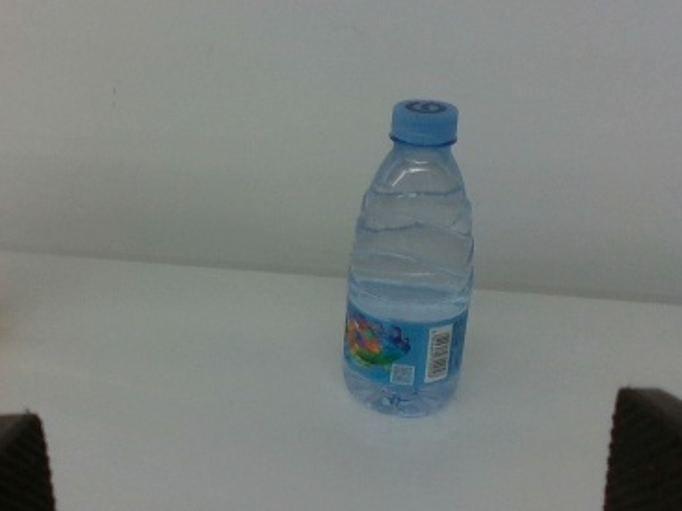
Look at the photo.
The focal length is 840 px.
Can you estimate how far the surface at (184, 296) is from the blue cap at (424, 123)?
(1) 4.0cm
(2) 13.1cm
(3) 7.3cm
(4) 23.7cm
4
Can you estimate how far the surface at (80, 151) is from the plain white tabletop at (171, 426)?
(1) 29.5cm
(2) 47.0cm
1
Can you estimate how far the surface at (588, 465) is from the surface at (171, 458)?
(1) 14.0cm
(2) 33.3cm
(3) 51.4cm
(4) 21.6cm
4
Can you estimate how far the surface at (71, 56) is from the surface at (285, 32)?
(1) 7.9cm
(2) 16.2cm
2
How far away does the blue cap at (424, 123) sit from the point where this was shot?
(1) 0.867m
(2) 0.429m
2
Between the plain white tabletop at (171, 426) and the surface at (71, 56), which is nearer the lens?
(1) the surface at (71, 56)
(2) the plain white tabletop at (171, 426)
2
